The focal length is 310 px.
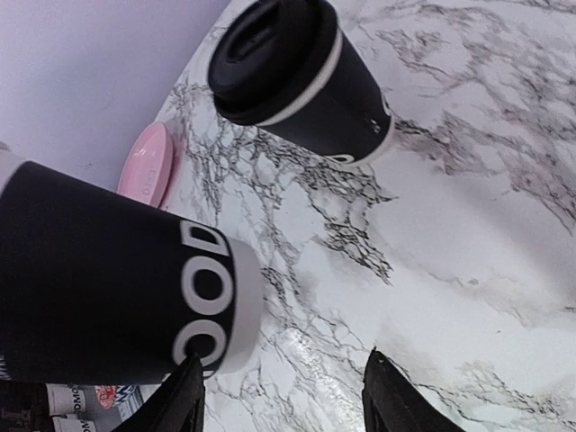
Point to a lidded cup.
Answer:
(297,76)

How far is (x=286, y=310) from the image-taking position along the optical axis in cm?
24.2

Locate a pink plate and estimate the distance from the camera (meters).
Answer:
[148, 166], 0.516 meters

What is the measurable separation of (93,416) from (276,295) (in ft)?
2.166

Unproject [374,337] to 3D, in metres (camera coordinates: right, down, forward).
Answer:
(0.062, 0.081, 0.187)

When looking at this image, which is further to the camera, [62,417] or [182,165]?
[62,417]

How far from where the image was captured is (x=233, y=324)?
100 millimetres

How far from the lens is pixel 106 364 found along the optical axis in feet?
0.246

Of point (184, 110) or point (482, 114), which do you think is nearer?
point (482, 114)

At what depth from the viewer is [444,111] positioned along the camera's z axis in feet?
0.621

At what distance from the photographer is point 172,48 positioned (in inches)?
21.34

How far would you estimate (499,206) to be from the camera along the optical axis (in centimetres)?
15.2

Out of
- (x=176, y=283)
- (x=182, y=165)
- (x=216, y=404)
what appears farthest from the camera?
(x=182, y=165)

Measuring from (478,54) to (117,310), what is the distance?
10.23 inches

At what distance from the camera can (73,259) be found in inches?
2.71

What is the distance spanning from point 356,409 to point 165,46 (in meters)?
0.654

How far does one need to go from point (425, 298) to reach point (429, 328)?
0.063 feet

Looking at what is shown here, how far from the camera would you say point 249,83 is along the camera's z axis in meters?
0.140

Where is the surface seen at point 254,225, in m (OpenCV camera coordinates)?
(-0.025, 0.011, 0.293)
